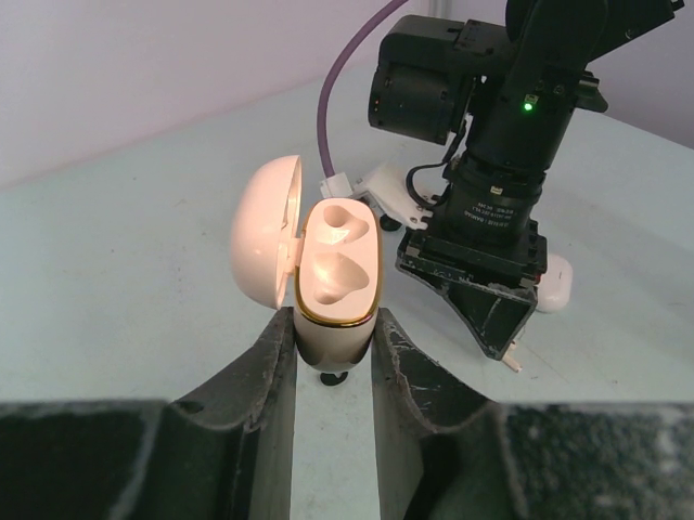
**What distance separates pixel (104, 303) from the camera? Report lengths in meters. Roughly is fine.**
0.45 m.

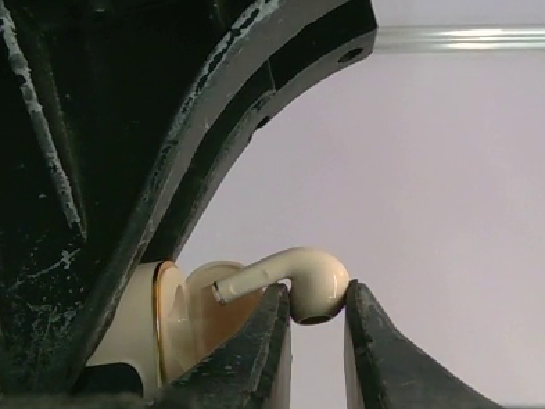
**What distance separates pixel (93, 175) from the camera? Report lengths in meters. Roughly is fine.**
0.12 m.

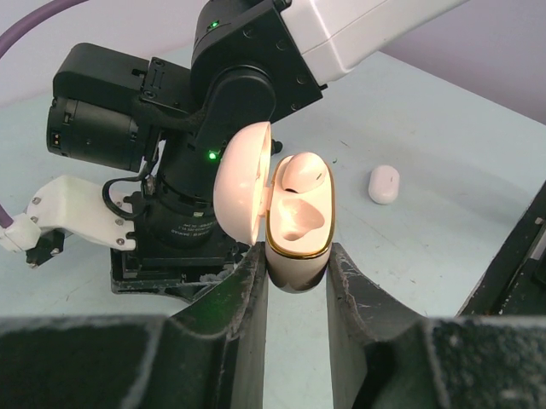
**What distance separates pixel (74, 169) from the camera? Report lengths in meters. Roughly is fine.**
0.52 m.

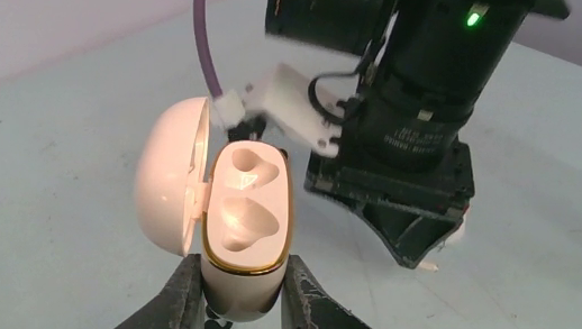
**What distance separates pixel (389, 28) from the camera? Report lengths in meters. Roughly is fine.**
0.27 m.

